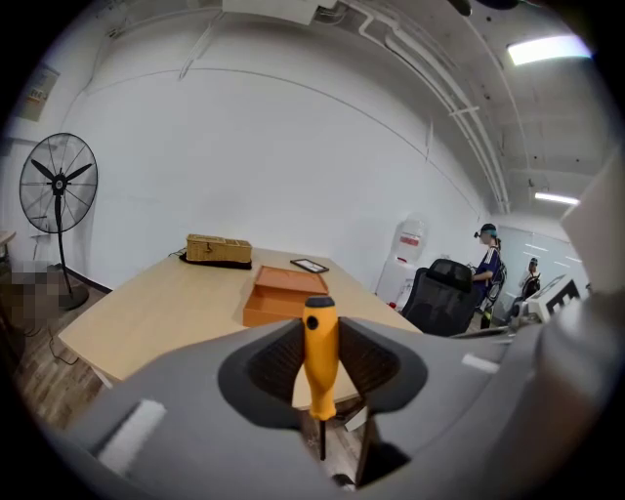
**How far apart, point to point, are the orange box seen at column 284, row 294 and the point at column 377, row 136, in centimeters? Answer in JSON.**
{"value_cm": 156}

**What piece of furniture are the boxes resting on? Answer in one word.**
Table

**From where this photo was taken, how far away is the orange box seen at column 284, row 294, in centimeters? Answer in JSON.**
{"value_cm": 46}

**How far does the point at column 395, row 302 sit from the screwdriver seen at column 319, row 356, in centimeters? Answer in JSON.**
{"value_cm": 150}

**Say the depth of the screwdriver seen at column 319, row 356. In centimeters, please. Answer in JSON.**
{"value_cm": 10}

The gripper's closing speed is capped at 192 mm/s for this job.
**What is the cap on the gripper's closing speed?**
The gripper's closing speed is capped at 192 mm/s.

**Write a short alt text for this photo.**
A gripper holds a tool with a yellow-orange handle in a white-walled room, with people in the background.

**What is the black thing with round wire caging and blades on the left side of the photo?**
A standing fan

